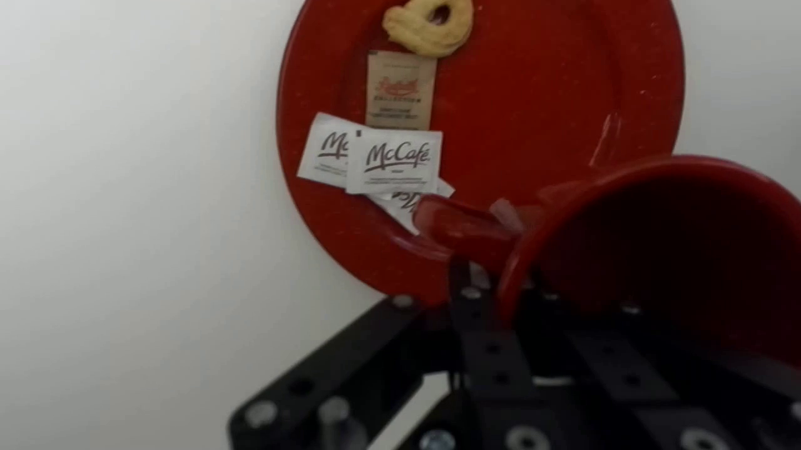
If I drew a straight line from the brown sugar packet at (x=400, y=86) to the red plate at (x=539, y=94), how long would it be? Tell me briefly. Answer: I get 9.4 centimeters.
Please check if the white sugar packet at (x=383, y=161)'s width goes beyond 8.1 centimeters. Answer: no
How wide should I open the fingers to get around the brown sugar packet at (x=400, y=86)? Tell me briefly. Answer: 4.3 centimeters
